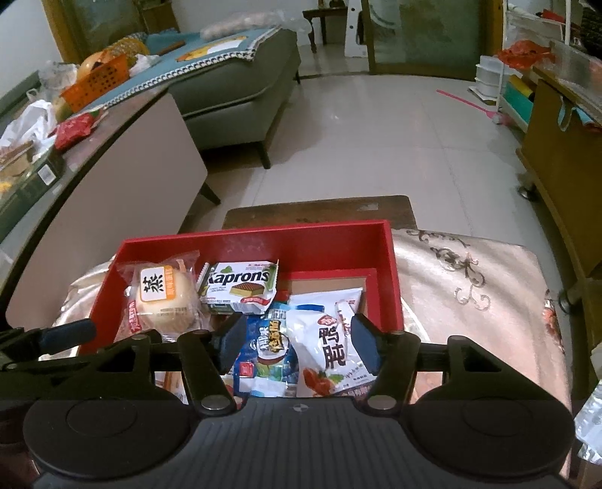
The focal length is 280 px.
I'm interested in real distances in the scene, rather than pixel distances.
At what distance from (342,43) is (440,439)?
277.1 centimetres

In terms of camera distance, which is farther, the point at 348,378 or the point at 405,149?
the point at 405,149

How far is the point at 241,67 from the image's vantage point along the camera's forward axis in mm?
580

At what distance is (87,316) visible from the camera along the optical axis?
11.71 inches

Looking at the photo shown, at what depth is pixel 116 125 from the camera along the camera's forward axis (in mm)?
411

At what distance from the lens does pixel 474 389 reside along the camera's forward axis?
0.05 metres

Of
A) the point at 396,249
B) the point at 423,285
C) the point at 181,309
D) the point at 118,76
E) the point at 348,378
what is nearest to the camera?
the point at 348,378

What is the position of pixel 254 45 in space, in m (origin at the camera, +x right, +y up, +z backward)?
(-0.119, 0.538, -0.569)

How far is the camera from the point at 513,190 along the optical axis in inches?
25.91

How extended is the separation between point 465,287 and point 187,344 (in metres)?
0.26

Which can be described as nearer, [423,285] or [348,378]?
[348,378]

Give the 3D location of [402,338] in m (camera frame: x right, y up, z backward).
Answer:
(0.035, -0.029, -0.091)

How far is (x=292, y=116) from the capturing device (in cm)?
111.5

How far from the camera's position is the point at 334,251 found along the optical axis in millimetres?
263

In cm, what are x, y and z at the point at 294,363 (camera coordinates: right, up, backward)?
(-0.4, -8.2, -20.2)

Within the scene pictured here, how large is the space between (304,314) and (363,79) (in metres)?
1.53

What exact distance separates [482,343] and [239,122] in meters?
0.76

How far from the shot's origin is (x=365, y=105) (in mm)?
1092

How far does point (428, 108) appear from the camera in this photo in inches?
39.95

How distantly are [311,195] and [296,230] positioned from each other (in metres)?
0.56

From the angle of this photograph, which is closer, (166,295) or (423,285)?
(166,295)

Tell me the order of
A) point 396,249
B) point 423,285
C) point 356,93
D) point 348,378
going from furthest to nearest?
point 356,93 > point 396,249 > point 423,285 > point 348,378

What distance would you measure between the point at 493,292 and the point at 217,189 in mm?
828
